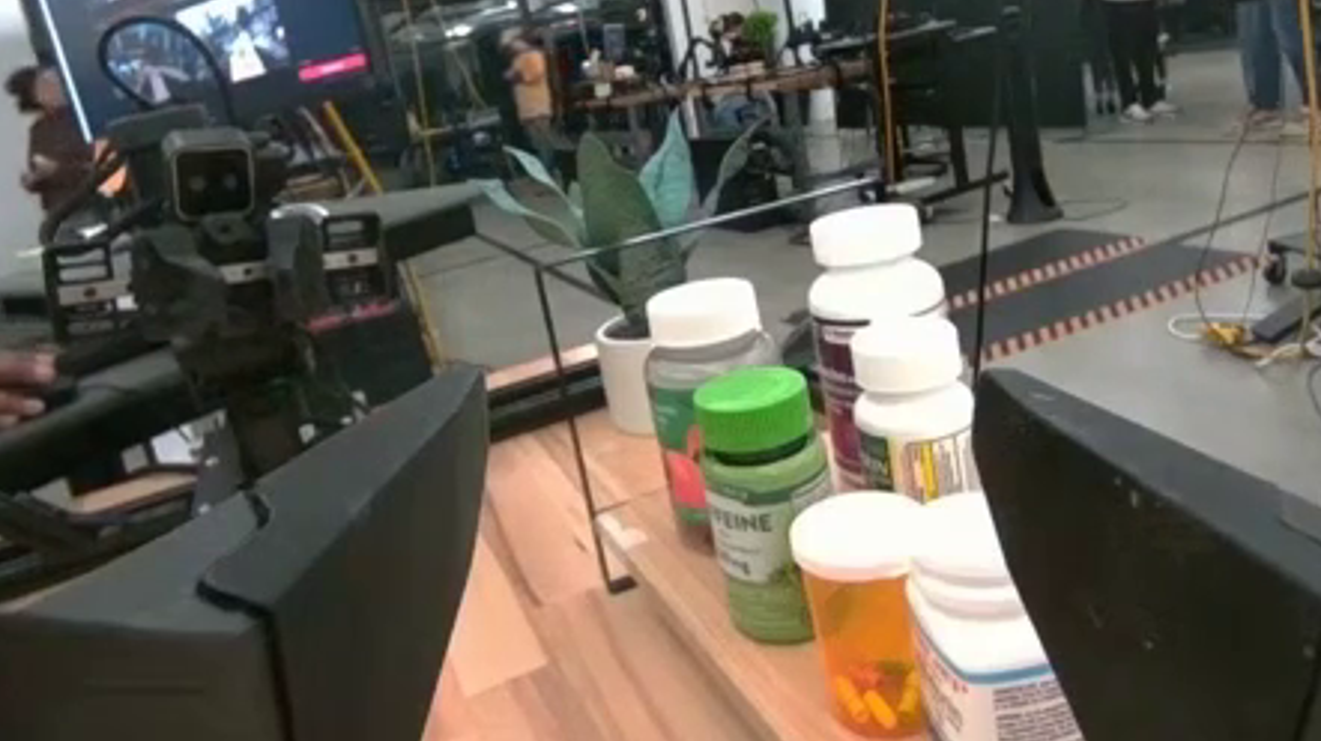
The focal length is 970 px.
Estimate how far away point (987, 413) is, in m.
0.104
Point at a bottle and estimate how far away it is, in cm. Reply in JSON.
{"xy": [766, 470], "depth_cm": 35.3}
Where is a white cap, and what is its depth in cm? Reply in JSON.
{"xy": [868, 234], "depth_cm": 44.9}
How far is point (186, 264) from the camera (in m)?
0.508
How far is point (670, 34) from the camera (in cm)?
518.3
